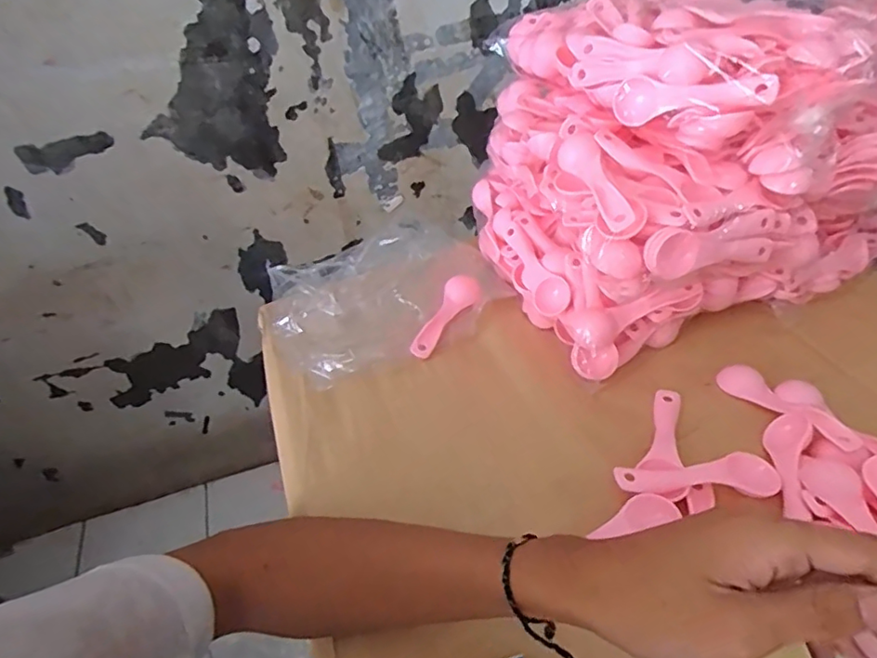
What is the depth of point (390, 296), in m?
0.56
